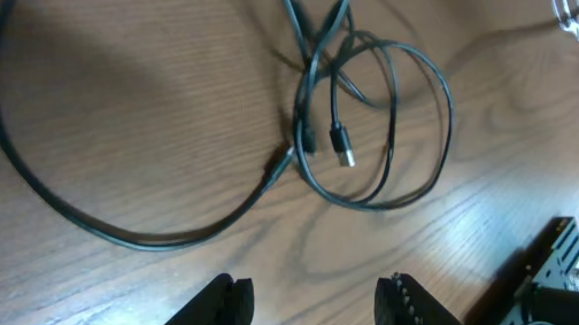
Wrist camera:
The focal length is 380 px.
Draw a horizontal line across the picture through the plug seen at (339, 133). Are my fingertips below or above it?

below

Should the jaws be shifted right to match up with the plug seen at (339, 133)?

yes

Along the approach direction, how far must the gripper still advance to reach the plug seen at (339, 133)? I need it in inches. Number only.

8.3

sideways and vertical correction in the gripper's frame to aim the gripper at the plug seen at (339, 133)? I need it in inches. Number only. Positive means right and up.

[0.8, -1.6]

